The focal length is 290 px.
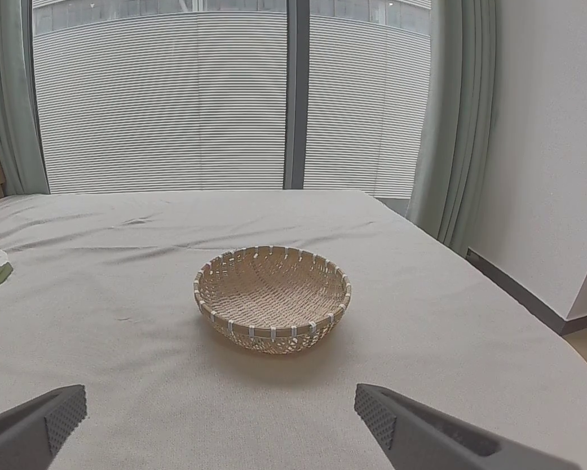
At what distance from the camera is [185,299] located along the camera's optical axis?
21.60 inches

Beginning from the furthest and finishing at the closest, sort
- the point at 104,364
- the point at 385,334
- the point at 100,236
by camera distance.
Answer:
1. the point at 100,236
2. the point at 385,334
3. the point at 104,364

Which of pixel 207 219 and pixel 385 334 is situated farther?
pixel 207 219

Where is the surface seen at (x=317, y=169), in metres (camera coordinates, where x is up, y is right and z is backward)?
(0.336, 0.128, -1.524)

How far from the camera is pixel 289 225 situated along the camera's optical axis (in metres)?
0.987

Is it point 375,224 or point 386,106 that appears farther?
point 386,106

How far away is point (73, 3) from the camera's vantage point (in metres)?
0.985

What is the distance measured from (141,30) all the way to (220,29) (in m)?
0.404

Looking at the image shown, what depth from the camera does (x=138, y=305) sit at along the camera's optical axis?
0.508m

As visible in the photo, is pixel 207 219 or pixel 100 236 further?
pixel 207 219

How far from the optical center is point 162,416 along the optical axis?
1.015ft

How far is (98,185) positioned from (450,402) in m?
1.671

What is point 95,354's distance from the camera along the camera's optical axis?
37.8 centimetres

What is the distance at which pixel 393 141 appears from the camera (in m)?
1.554

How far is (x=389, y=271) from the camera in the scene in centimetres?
74.8

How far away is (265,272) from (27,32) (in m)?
1.746

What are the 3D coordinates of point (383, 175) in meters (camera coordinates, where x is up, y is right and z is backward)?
(0.321, 0.502, -1.618)

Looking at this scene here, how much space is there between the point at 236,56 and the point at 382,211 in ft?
3.365

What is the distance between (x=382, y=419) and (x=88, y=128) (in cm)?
169.1

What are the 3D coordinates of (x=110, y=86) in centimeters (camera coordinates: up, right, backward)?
(78.2, -89.3, -119.8)

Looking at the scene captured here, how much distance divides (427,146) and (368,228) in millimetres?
788

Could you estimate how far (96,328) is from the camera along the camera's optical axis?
431 millimetres

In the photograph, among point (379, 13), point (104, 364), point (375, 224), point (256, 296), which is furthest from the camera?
point (379, 13)
